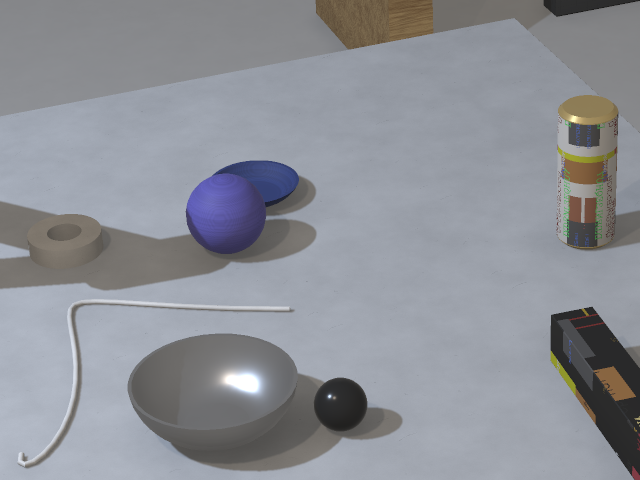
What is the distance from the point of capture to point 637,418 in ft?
4.98

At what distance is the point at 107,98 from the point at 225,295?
0.43 metres

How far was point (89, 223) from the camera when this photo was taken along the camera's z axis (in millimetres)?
1873

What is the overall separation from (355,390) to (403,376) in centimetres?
9.1

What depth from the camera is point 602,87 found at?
3637mm

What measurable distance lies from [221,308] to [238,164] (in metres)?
0.24

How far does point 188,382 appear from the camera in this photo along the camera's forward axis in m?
1.65

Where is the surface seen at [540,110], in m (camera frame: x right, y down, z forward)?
(0.227, -0.133, 2.071)

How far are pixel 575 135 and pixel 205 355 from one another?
38.6 cm

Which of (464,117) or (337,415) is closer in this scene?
(337,415)

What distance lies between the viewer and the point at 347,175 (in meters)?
1.97

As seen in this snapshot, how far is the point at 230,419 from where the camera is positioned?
161.5cm

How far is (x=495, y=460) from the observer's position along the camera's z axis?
61.30 inches

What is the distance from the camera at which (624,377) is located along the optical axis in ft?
5.13

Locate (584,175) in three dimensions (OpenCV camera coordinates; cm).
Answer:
(23.5, -5.7, 178.2)

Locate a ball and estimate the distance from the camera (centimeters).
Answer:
(340,404), 157.4 centimeters

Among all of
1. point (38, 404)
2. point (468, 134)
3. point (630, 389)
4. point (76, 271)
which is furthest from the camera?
point (468, 134)

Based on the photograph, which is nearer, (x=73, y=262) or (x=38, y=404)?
(x=38, y=404)
